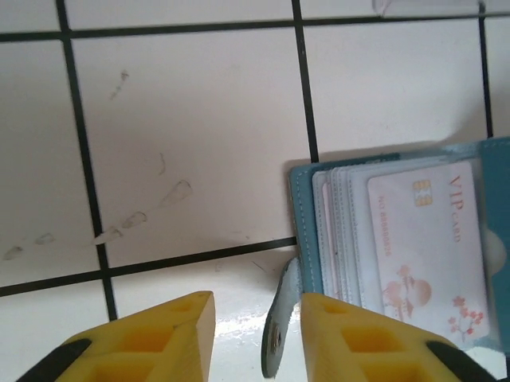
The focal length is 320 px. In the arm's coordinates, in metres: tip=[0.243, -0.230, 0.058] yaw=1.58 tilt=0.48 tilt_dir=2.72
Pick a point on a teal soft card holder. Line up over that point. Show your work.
Teal soft card holder: at (301, 276)
Going straight down, the gripper lands at: (232, 264)
Error right in the picture ≈ 0.032 m
Error up in the picture ≈ -0.006 m
Picture right, in the arm's axes = (cos(yaw), sin(yaw)) = (cos(1.58), sin(1.58)) = (-0.009, 1.000)
Picture up, in the arm's axes = (-sin(yaw), cos(yaw)) = (-1.000, -0.009)
Move = error right × picture right + error up × picture up = 0.032 × (-0.009, 1.000) + (-0.006) × (-1.000, -0.009) = (0.006, 0.032) m
Target = tip + move = (0.243, -0.230) + (0.006, 0.032) = (0.249, -0.198) m
Distance to move = √(0.006² + 0.032²) = 0.033 m
Lined up already (within 0.02 m)? 0.033 ≥ 0.02, so no
